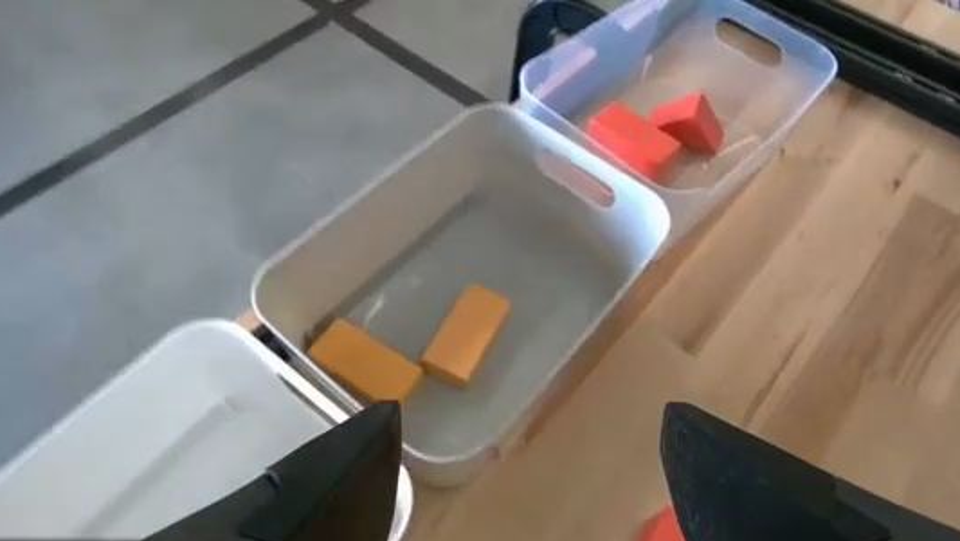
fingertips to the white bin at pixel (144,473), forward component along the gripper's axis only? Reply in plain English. Projected onto the approach axis, the distance from the fingertips to the white bin at pixel (144,473) comes to 6.4 inches.
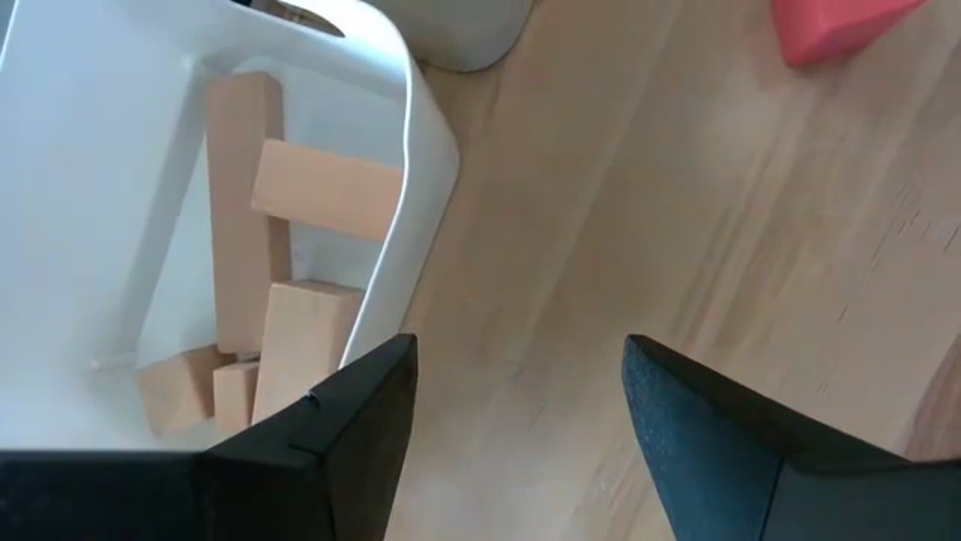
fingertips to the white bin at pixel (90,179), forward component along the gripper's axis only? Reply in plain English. Projected onto the approach axis, the distance from the fingertips to the white bin at pixel (90,179) comes to 3.9 inches.
